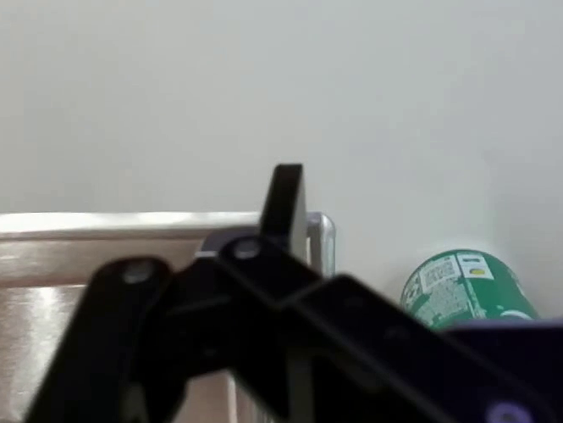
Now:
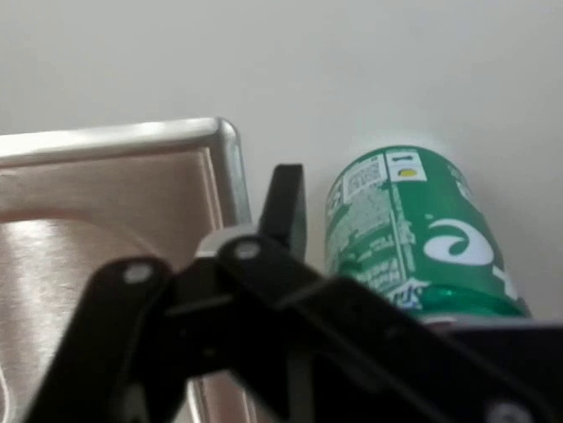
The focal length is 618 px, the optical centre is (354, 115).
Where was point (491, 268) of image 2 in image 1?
hidden
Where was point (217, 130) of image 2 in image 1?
[317, 223]
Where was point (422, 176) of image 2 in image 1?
[489, 275]
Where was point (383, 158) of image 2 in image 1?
[454, 258]
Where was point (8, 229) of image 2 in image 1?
hidden
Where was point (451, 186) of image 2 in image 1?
[513, 286]
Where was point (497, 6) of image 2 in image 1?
[553, 141]
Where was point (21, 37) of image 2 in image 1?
[175, 136]
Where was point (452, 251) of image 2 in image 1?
hidden
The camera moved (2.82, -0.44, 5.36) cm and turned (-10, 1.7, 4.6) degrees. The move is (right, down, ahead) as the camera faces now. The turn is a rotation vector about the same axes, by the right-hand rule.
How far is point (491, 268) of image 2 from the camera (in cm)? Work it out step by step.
In image 1: hidden, so can't triangulate
Depth ≈ 16.3 cm
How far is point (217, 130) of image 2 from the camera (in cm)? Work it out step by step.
In image 1: (317, 223)
Lens distortion: small
Corrected for the turn = (317, 223) rotated by (10, -1.7, -4.6) degrees = (304, 118)
Parallax in x = 304 - 217 = 87 px
Pixels from centre = 304 - 354 = -50 px
Depth = (focal length * move right - pixels from centre * move ahead) / parallax = (618 * 2.82 - (-50) * 5.36) / 87 = (1742.76 - (-268)) / 87 = 2010.76 / 87 = 23.1 cm
